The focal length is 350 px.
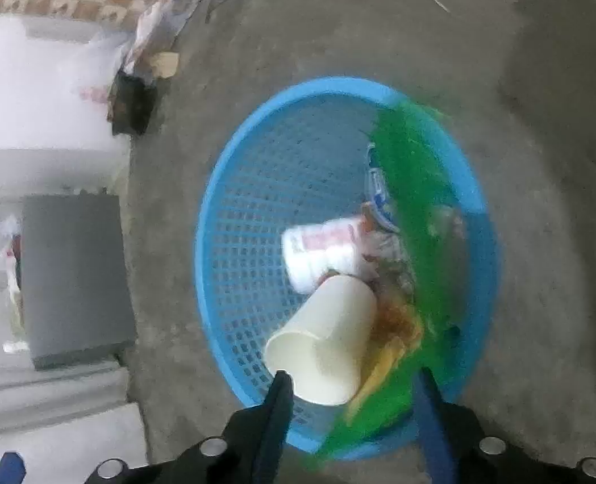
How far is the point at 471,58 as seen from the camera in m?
0.331

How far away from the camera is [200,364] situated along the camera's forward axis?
0.704 metres

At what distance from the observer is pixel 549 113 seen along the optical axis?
27.4cm

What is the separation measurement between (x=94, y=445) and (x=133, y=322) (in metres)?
0.492

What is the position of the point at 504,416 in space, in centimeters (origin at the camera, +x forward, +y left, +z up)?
(29.8, -22.1, -18.4)

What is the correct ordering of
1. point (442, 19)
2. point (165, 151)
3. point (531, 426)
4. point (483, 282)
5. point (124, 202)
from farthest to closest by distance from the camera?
point (124, 202), point (165, 151), point (442, 19), point (531, 426), point (483, 282)

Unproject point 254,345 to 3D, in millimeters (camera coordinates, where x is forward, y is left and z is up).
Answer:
(267, 36, -79)

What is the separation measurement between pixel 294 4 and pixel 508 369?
666mm

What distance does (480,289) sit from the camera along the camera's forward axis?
0.468 ft

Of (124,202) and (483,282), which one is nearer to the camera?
(483,282)

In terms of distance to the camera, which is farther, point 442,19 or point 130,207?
point 130,207

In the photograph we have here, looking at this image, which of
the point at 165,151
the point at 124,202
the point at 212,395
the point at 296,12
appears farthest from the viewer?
the point at 124,202

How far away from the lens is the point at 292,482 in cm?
50.8

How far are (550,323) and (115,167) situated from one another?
1363mm

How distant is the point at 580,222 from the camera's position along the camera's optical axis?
25.7 cm

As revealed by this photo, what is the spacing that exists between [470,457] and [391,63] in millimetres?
453

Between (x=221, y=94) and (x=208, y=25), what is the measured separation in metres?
0.280

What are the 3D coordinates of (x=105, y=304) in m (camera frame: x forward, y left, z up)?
(1.034, 0.646, -0.177)

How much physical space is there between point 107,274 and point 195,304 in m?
0.573

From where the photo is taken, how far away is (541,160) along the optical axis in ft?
0.930

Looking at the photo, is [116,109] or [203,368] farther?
[116,109]

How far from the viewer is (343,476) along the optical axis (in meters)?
0.438

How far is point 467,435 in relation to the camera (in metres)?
0.067
